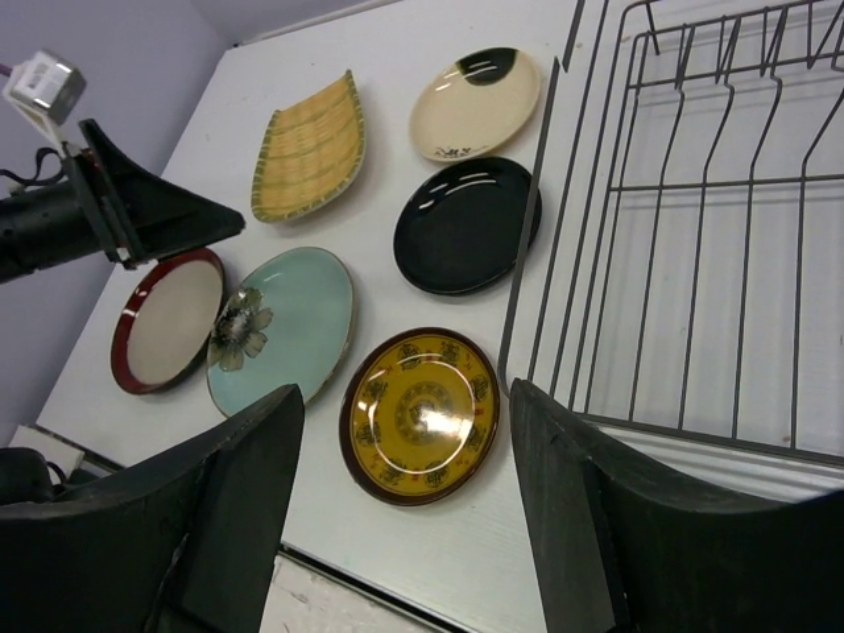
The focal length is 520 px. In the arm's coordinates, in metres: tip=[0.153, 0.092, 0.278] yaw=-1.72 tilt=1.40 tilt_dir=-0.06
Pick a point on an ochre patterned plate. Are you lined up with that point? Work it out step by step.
Ochre patterned plate: at (420, 405)
Going straight down, the gripper lands at: (601, 512)
Gap right in the picture ≈ -0.136 m
Gap up in the picture ≈ 0.098 m
Picture right, in the arm's axes = (cos(yaw), sin(yaw)) = (cos(-1.72), sin(-1.72)) = (-0.149, -0.989)
Picture up, in the arm's axes = (-sin(yaw), cos(yaw)) = (0.989, -0.149)
Move = gap right × picture right + gap up × picture up = -0.136 × (-0.149, -0.989) + 0.098 × (0.989, -0.149) = (0.117, 0.120) m
Goal = tip + move = (0.153, 0.092) + (0.117, 0.120) = (0.270, 0.212) m
Distance to move = √(0.117² + 0.120²) = 0.168 m
Lined up (within 0.02 m)? 0.168 ≥ 0.02, so no
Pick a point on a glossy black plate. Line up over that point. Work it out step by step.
Glossy black plate: at (458, 230)
Going straight down, the gripper lands at: (601, 512)
Gap right in the picture ≈ -0.089 m
Gap up in the picture ≈ 0.265 m
Picture right, in the arm's axes = (cos(yaw), sin(yaw)) = (cos(-1.72), sin(-1.72)) = (-0.149, -0.989)
Picture up, in the arm's axes = (-sin(yaw), cos(yaw)) = (0.989, -0.149)
Move = gap right × picture right + gap up × picture up = -0.089 × (-0.149, -0.989) + 0.265 × (0.989, -0.149) = (0.275, 0.049) m
Goal = tip + move = (0.153, 0.092) + (0.275, 0.049) = (0.428, 0.141) m
Distance to move = √(0.275² + 0.049²) = 0.279 m
Lined up before moving (within 0.02 m)? 0.279 ≥ 0.02, so no
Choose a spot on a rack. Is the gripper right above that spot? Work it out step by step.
Rack: at (683, 315)
Going straight down, the gripper lands at: (601, 512)
Gap right in the picture ≈ 0.081 m
Gap up in the picture ≈ 0.128 m
Picture right, in the arm's axes = (cos(yaw), sin(yaw)) = (cos(-1.72), sin(-1.72)) = (-0.149, -0.989)
Picture up, in the arm's axes = (-sin(yaw), cos(yaw)) = (0.989, -0.149)
Move = gap right × picture right + gap up × picture up = 0.081 × (-0.149, -0.989) + 0.128 × (0.989, -0.149) = (0.115, -0.099) m
Goal = tip + move = (0.153, 0.092) + (0.115, -0.099) = (0.268, -0.007) m
Distance to move = √(0.115² + (-0.099)²) = 0.152 m
Lined up (within 0.02 m)? 0.152 ≥ 0.02, so no
